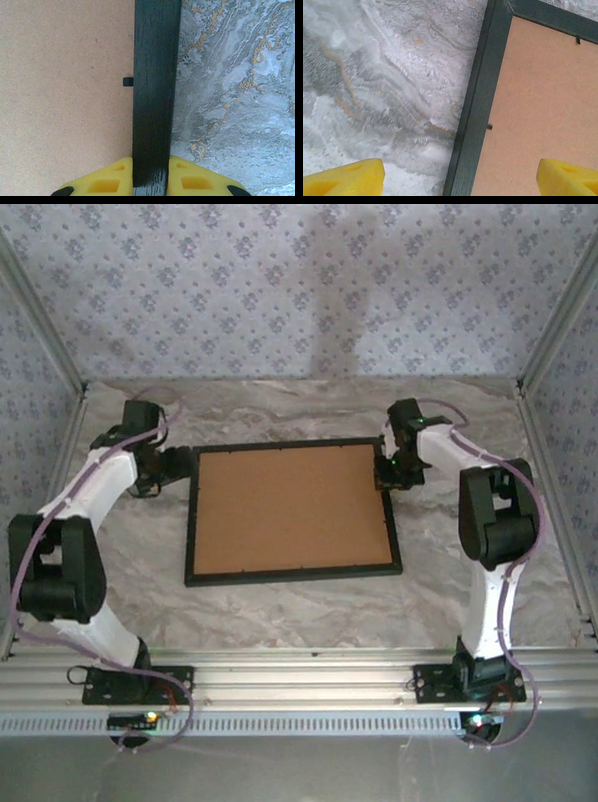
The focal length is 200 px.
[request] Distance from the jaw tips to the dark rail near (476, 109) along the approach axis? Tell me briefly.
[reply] Looks like 3.2 inches.
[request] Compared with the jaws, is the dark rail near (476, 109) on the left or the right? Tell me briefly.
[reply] Confirmed: right.
